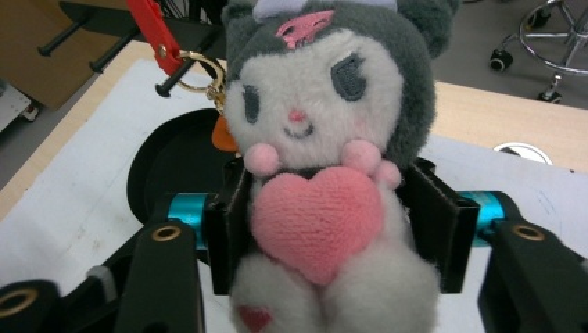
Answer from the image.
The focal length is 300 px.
Q: Can you confirm whether the pink heart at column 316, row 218 is wider than 1.6 inches?
1. No
2. Yes
A: 1. No
Q: camera frame: the location of the pink heart at column 316, row 218 relative to the plush toy at column 329, row 107, as left/right, up/down, forward/back distances?
1. left 0.2 inches, down 1.0 inches, back 0.5 inches
2. left 0.2 inches, up 1.0 inches, back 0.5 inches
A: 1. left 0.2 inches, down 1.0 inches, back 0.5 inches
